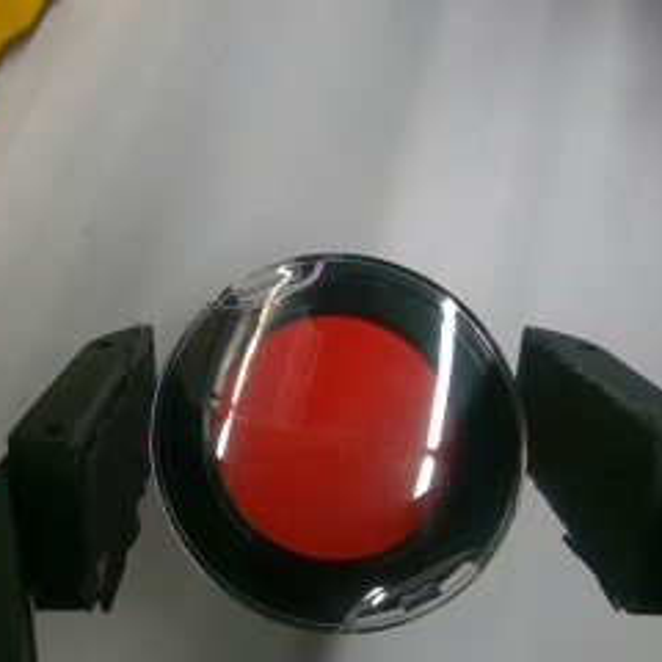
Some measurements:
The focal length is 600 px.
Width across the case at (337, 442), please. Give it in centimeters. 5.1cm
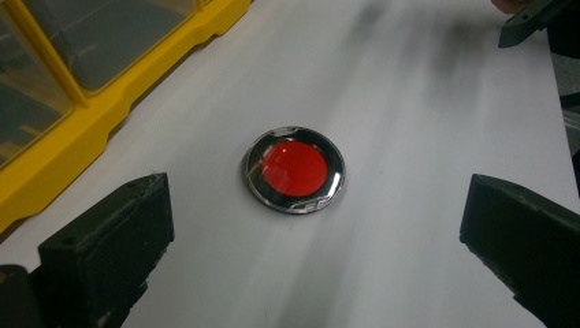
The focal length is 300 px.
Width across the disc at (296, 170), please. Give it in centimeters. 6.3cm
